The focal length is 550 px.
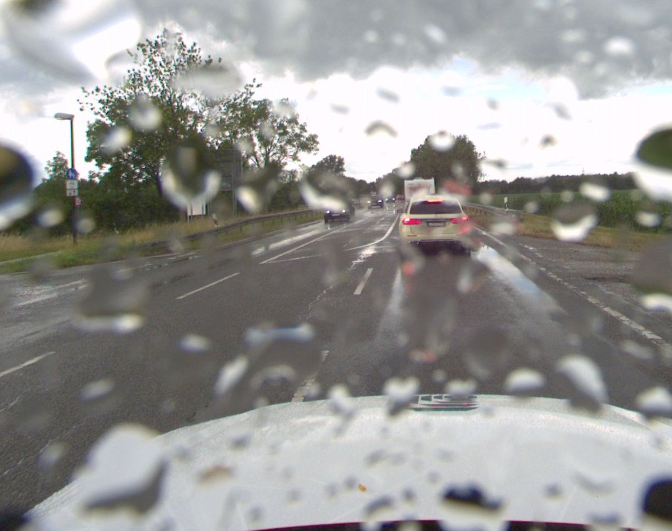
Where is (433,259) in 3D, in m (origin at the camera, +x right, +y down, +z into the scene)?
(2.32, -0.13, 12.60)

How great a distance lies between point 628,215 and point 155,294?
2371cm

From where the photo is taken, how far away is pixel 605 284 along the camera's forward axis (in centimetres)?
832

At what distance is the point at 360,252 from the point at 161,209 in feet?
149

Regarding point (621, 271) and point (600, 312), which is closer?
point (600, 312)

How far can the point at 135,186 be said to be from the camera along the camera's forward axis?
53.8m

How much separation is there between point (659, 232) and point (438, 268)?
51.9ft

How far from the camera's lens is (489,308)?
688cm

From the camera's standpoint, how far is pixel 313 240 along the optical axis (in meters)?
20.1

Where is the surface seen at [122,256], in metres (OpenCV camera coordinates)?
(-6.33, -0.38, 18.10)

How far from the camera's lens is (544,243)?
14865 mm

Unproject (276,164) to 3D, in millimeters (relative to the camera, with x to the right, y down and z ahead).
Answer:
(-5003, -8969, 49488)

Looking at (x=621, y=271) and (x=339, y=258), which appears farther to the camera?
(x=339, y=258)

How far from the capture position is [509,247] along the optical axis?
1419 centimetres

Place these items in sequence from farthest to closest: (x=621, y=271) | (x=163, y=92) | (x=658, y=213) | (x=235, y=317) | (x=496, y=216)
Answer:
(x=163, y=92)
(x=496, y=216)
(x=658, y=213)
(x=621, y=271)
(x=235, y=317)

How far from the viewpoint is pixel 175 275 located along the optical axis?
498 inches

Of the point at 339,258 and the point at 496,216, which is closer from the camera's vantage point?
the point at 339,258

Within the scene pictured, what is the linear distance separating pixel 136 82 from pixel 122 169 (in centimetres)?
2702

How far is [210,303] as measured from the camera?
343 inches

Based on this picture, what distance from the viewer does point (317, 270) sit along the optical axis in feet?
38.2

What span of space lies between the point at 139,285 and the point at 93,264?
6.91m

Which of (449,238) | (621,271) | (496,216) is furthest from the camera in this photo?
(496,216)

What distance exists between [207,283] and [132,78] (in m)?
28.3
